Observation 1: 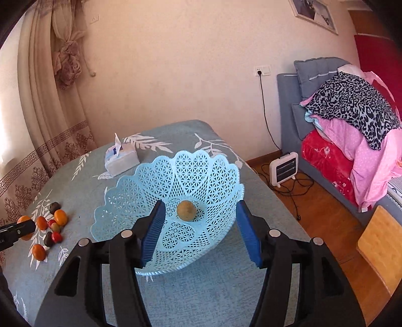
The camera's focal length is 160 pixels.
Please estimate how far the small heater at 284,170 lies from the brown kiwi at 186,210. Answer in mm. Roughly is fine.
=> About 1197 mm
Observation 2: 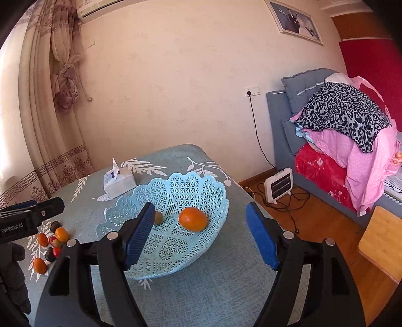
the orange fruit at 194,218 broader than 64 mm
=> Nope
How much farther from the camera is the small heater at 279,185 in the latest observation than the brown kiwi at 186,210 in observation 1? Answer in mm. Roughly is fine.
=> 972 mm
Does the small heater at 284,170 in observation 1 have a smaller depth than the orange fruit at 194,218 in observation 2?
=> Nope
